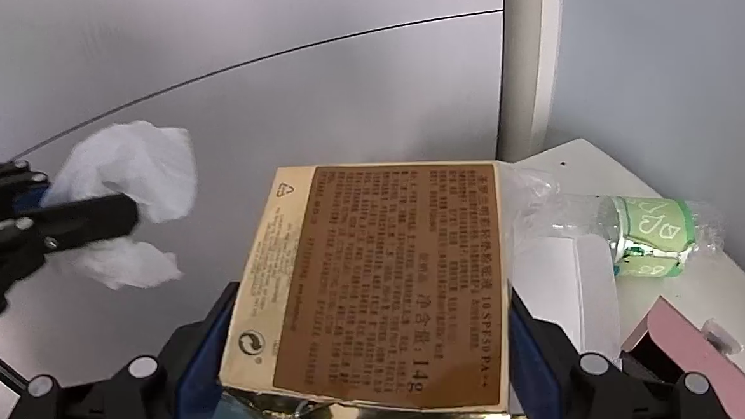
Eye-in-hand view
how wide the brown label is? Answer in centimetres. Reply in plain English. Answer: 5.9 centimeters, roughly.
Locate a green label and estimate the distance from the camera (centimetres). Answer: (649, 229), 23.0 centimeters
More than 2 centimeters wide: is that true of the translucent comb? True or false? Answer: No translucent comb in view, so I can't say.
